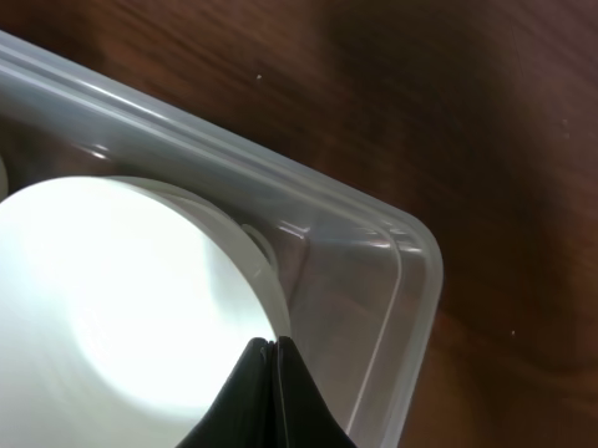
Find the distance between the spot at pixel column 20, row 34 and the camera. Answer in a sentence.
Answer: Measured from the camera, the spot at pixel column 20, row 34 is 18 cm away.
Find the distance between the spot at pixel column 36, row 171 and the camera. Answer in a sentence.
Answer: Measured from the camera, the spot at pixel column 36, row 171 is 18 cm away.
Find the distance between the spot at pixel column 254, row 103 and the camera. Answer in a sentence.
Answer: Measured from the camera, the spot at pixel column 254, row 103 is 21 cm away.
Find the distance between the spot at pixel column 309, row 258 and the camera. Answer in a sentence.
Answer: Measured from the camera, the spot at pixel column 309, row 258 is 22 cm away.
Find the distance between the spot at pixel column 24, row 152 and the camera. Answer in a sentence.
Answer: Measured from the camera, the spot at pixel column 24, row 152 is 18 cm away.
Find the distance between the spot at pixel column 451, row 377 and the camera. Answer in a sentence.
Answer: Measured from the camera, the spot at pixel column 451, row 377 is 25 cm away.
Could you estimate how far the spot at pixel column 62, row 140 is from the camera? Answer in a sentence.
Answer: Looking through the camera, the spot at pixel column 62, row 140 is about 18 cm away.
